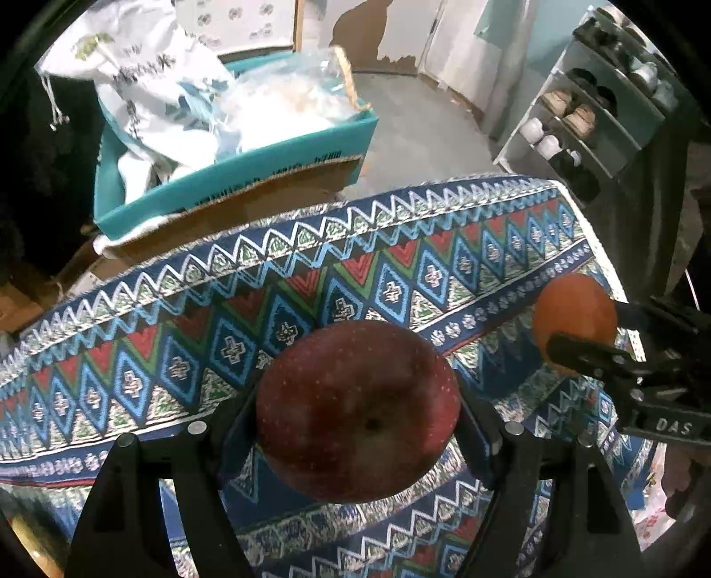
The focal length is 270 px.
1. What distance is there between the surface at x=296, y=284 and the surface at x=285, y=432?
roughly 0.098 m
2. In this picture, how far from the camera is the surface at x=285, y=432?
roughly 0.072 m
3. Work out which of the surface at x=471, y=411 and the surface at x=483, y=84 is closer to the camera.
the surface at x=471, y=411
